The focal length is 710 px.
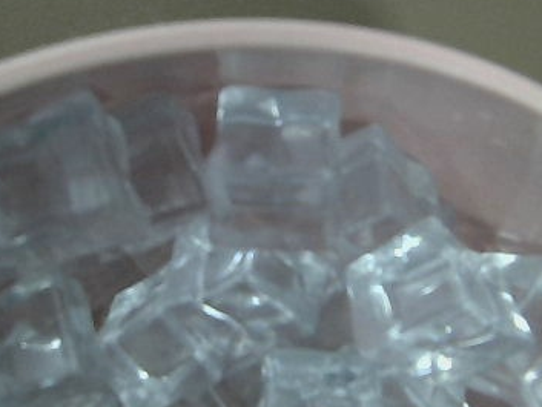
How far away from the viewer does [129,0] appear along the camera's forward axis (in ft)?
0.580

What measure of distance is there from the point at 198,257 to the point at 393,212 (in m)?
0.037

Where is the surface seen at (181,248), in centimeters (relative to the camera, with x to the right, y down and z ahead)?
(-1.7, 0.8, 13.5)

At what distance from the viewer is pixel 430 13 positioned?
7.89 inches

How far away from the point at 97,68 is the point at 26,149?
2.5 centimetres

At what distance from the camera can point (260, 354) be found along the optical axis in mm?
145

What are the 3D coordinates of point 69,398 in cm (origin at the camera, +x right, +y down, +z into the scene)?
(-4.0, 3.9, 14.0)

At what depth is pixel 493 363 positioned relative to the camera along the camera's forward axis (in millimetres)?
151

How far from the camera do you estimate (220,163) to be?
0.408 ft

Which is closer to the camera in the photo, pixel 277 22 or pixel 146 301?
pixel 146 301

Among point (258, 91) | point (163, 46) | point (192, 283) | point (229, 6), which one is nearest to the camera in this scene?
point (163, 46)

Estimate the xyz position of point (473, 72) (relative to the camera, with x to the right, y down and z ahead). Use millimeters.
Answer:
(28, -18, 102)

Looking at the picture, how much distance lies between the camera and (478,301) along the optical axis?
139mm

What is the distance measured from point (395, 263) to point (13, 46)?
0.348ft

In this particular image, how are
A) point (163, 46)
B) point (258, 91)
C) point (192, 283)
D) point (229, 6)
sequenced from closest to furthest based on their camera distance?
point (163, 46)
point (258, 91)
point (192, 283)
point (229, 6)

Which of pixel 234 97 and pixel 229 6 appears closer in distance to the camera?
pixel 234 97

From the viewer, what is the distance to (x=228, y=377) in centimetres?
14.9

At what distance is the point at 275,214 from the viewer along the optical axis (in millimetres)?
130

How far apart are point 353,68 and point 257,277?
49 millimetres

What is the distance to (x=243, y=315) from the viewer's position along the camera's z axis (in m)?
0.141

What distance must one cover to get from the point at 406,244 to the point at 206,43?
64 mm

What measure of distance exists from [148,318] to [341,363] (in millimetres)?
39
